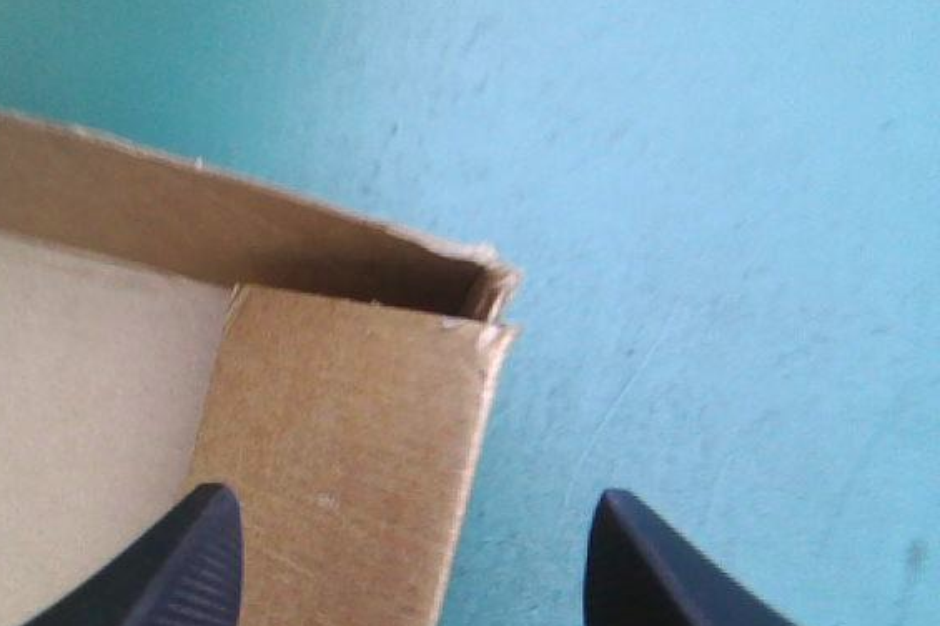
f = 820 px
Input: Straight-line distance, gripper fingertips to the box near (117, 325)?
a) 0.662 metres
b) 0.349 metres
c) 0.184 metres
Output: c
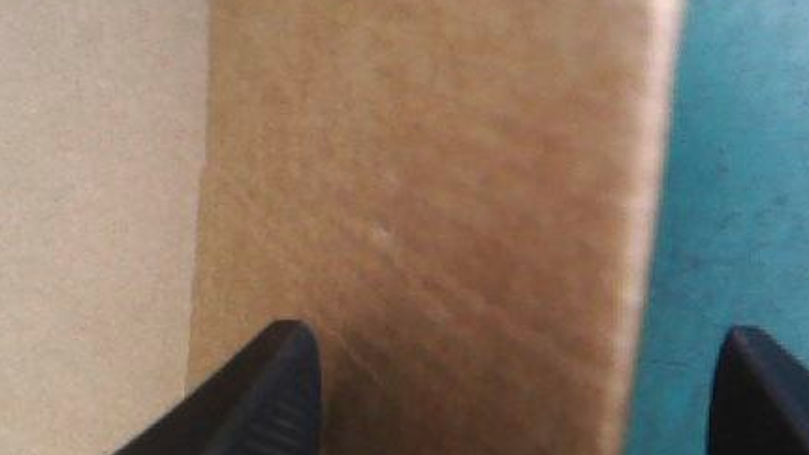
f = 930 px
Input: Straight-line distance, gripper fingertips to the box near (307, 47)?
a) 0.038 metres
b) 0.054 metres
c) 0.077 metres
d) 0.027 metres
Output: b
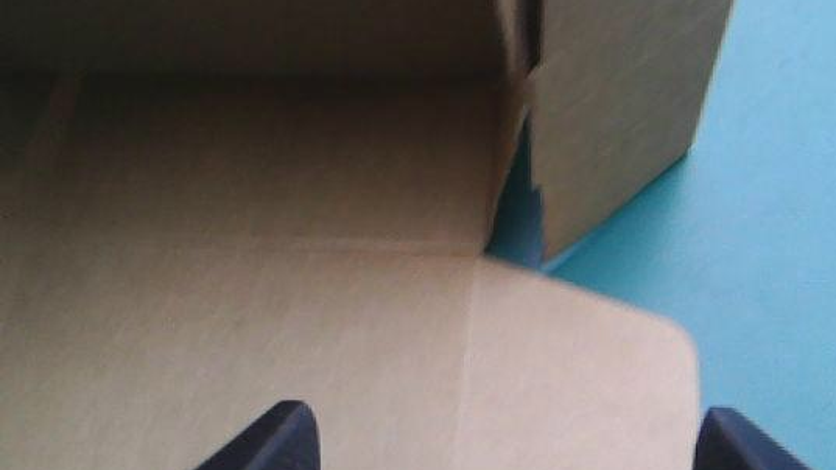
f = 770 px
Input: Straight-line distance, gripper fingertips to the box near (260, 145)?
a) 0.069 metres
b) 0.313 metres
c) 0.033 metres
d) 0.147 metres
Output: b
